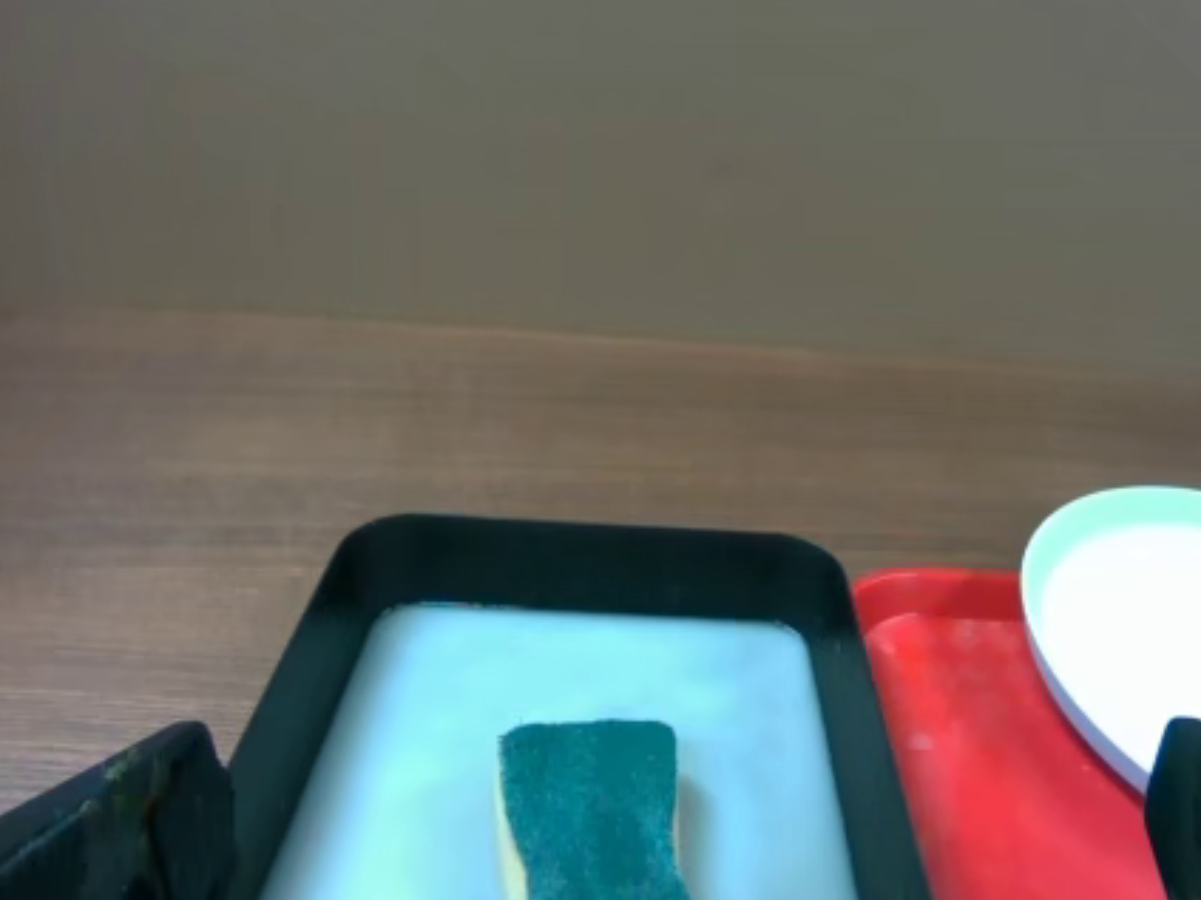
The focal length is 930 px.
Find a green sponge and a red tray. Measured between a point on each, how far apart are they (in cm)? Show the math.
Green sponge: at (586, 770), depth ~ 26.3 cm
Red tray: at (1026, 816), depth ~ 29.8 cm
Gap across the image ~ 14.1 cm
Depth gap = 29.8 - 26.3 = 3.5 cm
Total distance = sqrt(gap across the image**2 + depth gap**2) = sqrt(14.1**2 + 3.5**2) = 14.5 cm
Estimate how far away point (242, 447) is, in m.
0.46
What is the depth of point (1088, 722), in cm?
31.5
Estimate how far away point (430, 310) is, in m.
0.61
